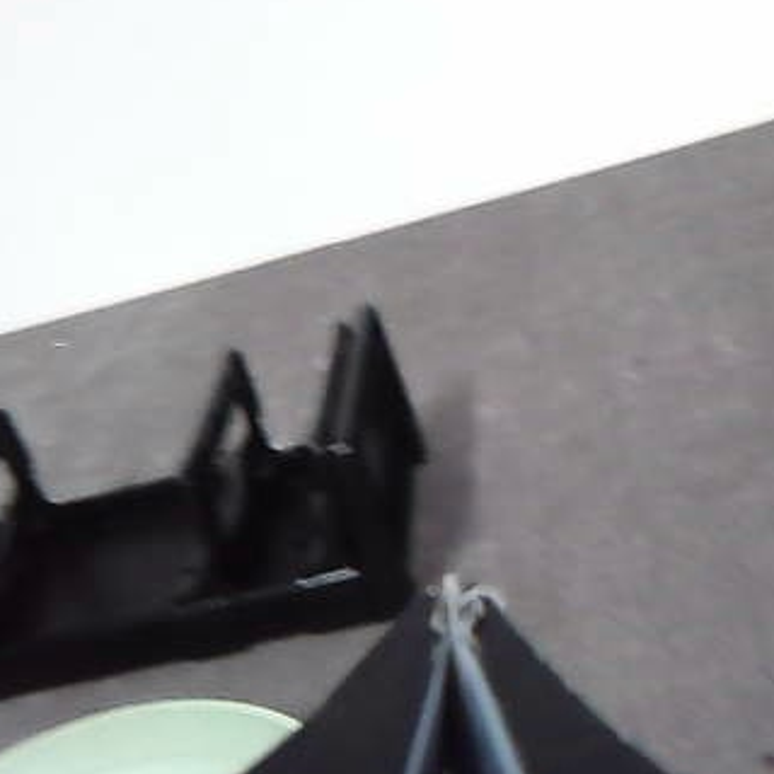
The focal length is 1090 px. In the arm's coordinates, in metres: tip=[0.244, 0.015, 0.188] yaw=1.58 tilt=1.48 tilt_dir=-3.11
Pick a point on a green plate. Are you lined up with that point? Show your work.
Green plate: pixel (148, 760)
Spot straight below the gripper: below the image
Error right in the image: about -0.147 m
Error up in the image: about 0.164 m
Image right, in the arm's axes = (cos(yaw), sin(yaw)) = (cos(1.58), sin(1.58)) = (-0.009, 1.000)
Image up, in the arm's axes = (-sin(yaw), cos(yaw)) = (-1.000, -0.009)
Move = error right * image right + error up * image up = -0.147 * (-0.009, 1.000) + 0.164 * (-1.000, -0.009) = (-0.163, -0.148) m
Goal = tip + move = (0.244, 0.015) + (-0.163, -0.148) = (0.081, -0.133) m
Length of the move = sqrt((-0.163)^2 + (-0.148)^2) = 0.220 m
Lined up (within 0.02 m)? 0.220 >= 0.02, so no
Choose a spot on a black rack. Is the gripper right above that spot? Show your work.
Black rack: pixel (218, 555)
Spot straight below the gripper: below the image
Error right in the image: about -0.137 m
Error up in the image: about 0.258 m
Image right, in the arm's axes = (cos(yaw), sin(yaw)) = (cos(1.58), sin(1.58)) = (-0.009, 1.000)
Image up, in the arm's axes = (-sin(yaw), cos(yaw)) = (-1.000, -0.009)
Move = error right * image right + error up * image up = -0.137 * (-0.009, 1.000) + 0.258 * (-1.000, -0.009) = (-0.257, -0.139) m
Goal = tip + move = (0.244, 0.015) + (-0.257, -0.139) = (-0.013, -0.124) m
Length of the move = sqrt((-0.257)^2 + (-0.139)^2) = 0.292 m
Lined up (within 0.02 m)? 0.292 >= 0.02, so no
